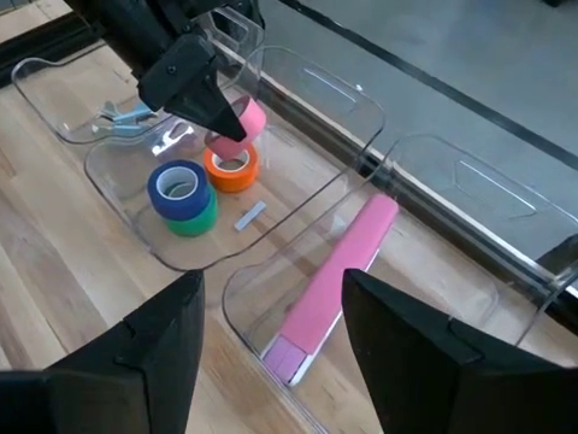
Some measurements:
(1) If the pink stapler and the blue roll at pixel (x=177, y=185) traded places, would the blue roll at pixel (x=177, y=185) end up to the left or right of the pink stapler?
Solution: Right.
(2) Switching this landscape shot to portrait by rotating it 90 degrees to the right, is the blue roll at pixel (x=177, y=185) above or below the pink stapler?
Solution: Above.
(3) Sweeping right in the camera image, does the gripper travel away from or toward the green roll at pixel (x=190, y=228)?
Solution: Away from.
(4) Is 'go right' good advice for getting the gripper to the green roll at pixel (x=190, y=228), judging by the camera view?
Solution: No.
